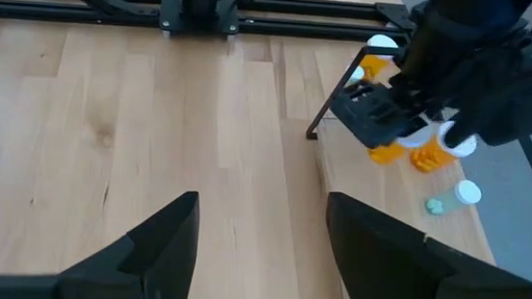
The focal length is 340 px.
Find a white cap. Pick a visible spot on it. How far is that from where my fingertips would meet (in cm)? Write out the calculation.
Where the fingertips would meet: at (261, 207), depth ≈ 10.9 cm
White cap: at (469, 192), depth ≈ 37.3 cm
Ahead = object depth - fingertip depth = 37.3 - 10.9 = 26.4 cm
Right of the fingertips ≈ 25.8 cm
Down from the fingertips ≈ 2.9 cm
Straight-line distance = √(ahead² + right² + down²) = √(26.4² + 25.8² + 2.9²) = 37.0 cm
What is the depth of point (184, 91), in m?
0.512
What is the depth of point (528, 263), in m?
1.384
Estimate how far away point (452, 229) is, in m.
0.417
